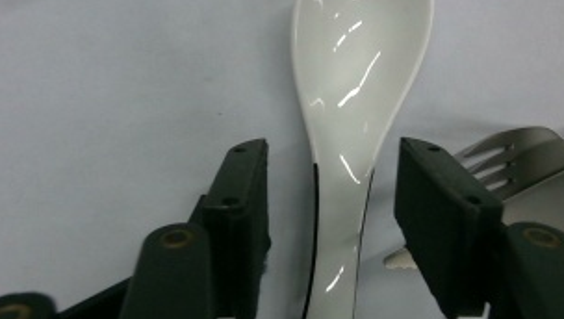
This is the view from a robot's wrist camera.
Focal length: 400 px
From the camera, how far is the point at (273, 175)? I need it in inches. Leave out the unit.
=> 5.0
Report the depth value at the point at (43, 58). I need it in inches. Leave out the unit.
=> 4.5
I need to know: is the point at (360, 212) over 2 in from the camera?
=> Yes
